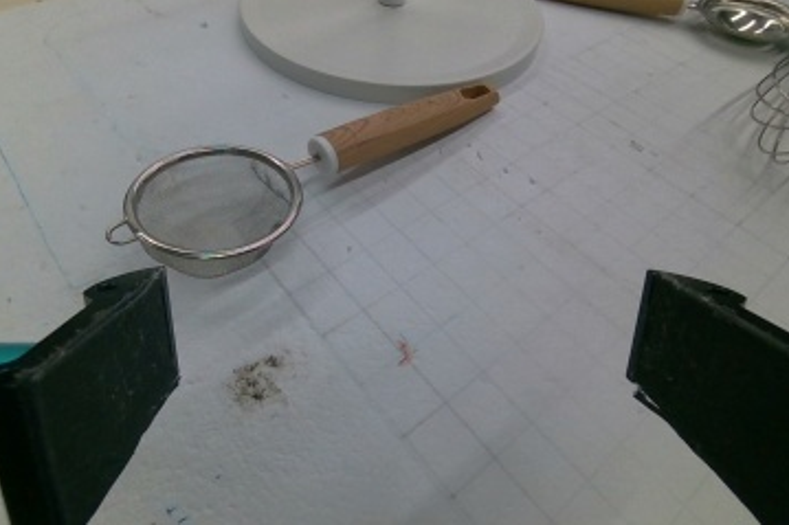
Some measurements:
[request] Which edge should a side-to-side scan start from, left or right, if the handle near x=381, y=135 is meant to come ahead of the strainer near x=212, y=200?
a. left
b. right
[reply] b. right
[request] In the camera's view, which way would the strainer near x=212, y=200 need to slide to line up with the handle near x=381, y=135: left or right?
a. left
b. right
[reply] b. right
